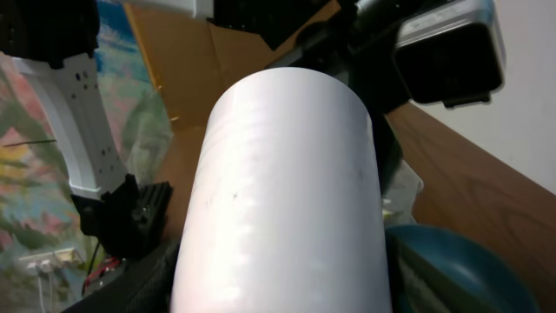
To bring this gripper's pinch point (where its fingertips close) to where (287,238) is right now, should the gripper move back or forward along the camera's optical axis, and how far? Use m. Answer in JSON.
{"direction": "back", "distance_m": 0.031}

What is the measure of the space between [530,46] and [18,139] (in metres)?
1.426

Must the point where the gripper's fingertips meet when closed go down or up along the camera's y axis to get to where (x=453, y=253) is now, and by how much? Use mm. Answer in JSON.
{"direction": "down", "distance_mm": 103}

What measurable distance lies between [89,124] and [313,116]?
37.7 cm

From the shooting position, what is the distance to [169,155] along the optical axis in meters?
0.845

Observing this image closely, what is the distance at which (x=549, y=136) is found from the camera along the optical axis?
481mm

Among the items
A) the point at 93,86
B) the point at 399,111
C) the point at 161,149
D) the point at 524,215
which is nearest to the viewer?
the point at 93,86

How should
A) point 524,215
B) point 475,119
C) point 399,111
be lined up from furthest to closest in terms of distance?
point 399,111 > point 475,119 > point 524,215

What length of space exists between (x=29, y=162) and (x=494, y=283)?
1.350 metres

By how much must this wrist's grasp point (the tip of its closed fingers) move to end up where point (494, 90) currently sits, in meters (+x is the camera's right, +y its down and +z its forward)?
(0.107, -0.066, 0.041)

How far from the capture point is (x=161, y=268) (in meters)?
0.085

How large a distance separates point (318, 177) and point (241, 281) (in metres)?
0.031

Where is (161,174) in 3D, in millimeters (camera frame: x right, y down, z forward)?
(-307, 51, 756)

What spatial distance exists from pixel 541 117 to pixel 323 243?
0.628 meters

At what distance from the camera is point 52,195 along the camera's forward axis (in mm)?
1090

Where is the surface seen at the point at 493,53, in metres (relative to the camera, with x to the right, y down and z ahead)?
(0.098, -0.045, 0.125)

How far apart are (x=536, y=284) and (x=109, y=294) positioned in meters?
0.507

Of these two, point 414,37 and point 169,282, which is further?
point 414,37

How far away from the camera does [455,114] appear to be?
71.1cm

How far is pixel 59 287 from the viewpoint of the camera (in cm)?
132.0

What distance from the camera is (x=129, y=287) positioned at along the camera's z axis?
0.069 m

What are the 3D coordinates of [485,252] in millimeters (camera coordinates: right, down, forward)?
(271, 126, 361)

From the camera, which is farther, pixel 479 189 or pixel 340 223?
pixel 479 189

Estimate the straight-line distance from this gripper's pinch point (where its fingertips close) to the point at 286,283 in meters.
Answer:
0.037

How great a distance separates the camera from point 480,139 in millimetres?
641

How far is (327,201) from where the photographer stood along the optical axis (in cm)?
7.1

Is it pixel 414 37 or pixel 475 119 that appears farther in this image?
pixel 475 119
